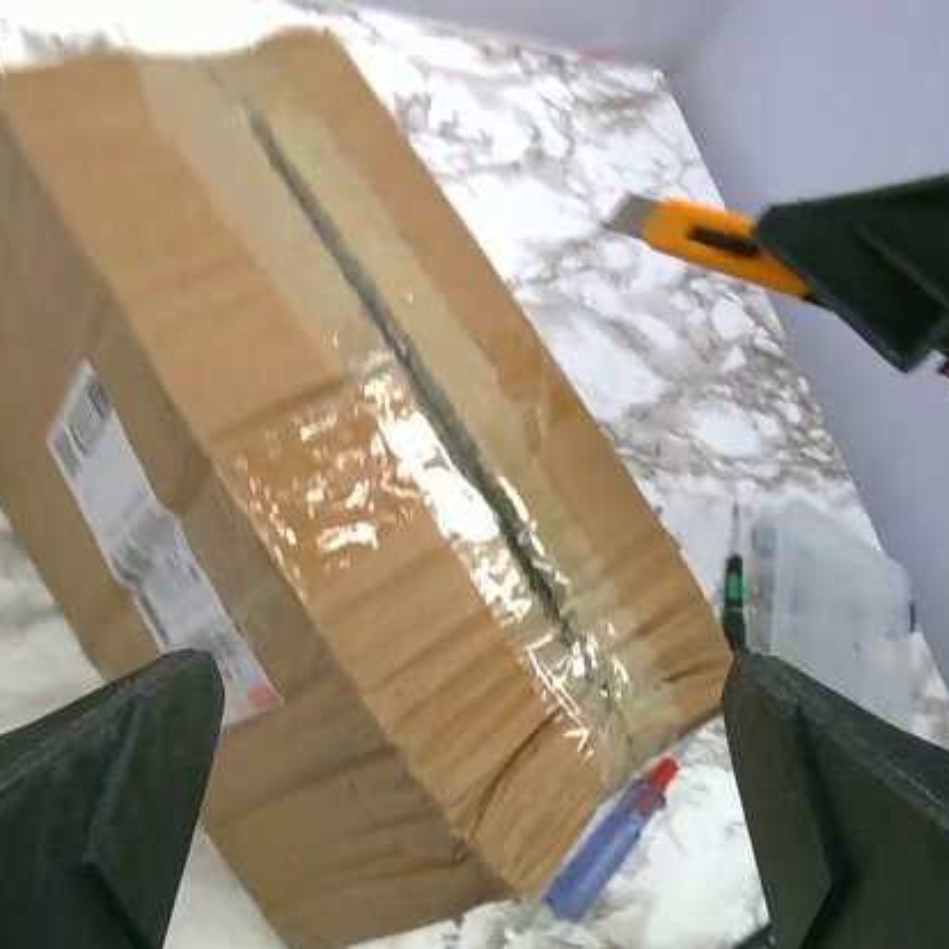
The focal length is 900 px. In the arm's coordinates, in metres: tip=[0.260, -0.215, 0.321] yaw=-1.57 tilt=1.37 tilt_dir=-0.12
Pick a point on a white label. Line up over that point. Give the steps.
White label: at (140, 537)
Spot straight below the gripper: (116, 878)
Error right in the picture ≈ -0.033 m (measured in the arm's xy plane; from this camera angle, the point appears right of the landing spot)
Error up in the picture ≈ 0.096 m
Picture right, in the arm's axes = (cos(yaw), sin(yaw)) = (cos(-1.57), sin(-1.57)) = (0.001, -1.000)
Picture up, in the arm's axes = (-sin(yaw), cos(yaw)) = (1.000, 0.001)
Move = error right × picture right + error up × picture up = -0.033 × (0.001, -1.000) + 0.096 × (1.000, 0.001) = (0.096, 0.033) m
Goal = tip + move = (0.260, -0.215) + (0.096, 0.033) = (0.356, -0.182) m
Length of the move = √(0.096² + 0.033²) = 0.102 m
Already lined up (within 0.02 m)? 0.102 ≥ 0.02, so no
